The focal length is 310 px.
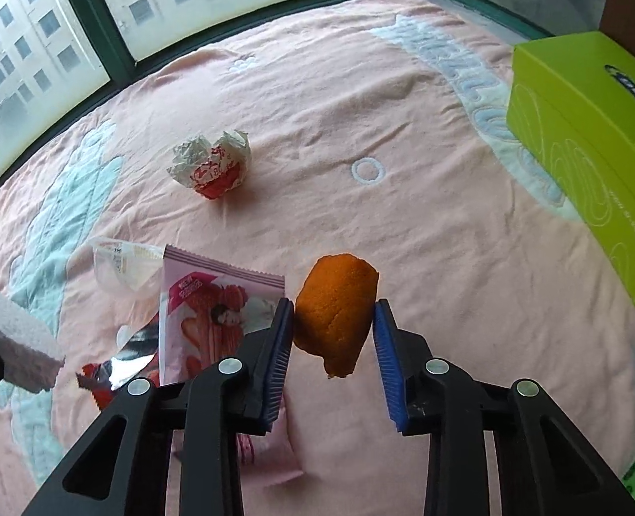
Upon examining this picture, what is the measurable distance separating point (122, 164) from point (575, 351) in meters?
0.46

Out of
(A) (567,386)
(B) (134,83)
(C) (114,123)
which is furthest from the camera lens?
(B) (134,83)

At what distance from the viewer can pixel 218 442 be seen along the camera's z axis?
55 millimetres

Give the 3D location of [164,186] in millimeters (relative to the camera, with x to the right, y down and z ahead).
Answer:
(-148, -66, 265)

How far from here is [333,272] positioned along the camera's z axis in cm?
12.8

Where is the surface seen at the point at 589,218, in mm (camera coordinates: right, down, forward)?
(206, -24, 164)

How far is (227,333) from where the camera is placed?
0.16 meters

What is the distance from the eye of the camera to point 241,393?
7.5 centimetres

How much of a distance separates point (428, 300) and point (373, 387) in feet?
0.20

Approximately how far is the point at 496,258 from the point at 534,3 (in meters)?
0.88

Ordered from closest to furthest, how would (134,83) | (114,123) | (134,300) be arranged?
(134,300), (114,123), (134,83)

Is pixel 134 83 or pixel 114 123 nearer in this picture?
pixel 114 123

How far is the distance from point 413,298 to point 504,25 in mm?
504

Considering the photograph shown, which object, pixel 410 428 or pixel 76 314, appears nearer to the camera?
pixel 410 428

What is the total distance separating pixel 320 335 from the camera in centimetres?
11.0

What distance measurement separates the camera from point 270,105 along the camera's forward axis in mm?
290

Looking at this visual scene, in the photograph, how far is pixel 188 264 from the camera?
16.4cm

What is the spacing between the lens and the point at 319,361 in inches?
6.81

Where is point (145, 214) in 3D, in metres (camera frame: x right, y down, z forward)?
(-0.160, -0.037, 0.250)

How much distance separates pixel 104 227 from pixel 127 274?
128 mm

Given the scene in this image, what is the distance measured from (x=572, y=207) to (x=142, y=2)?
2.199 ft

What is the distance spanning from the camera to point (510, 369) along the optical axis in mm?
145

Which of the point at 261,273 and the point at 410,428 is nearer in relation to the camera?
the point at 410,428
